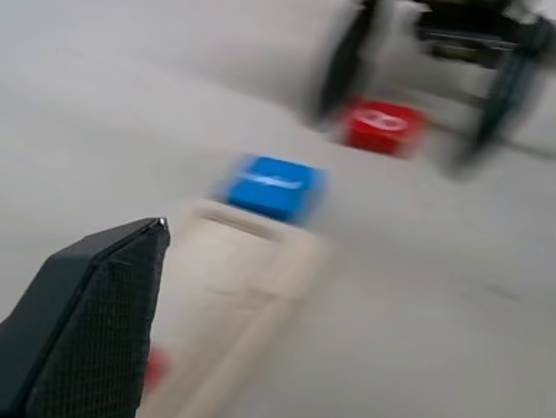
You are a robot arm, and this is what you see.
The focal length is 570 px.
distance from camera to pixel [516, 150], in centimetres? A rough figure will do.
26 centimetres.
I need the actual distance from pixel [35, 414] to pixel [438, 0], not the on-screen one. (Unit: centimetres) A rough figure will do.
27 centimetres.
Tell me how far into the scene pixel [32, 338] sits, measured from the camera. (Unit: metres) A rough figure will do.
0.07 metres.
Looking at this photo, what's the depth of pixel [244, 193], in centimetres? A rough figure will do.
23 centimetres.
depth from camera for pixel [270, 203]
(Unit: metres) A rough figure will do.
0.22 metres.
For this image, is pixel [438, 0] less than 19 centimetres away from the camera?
Nope.
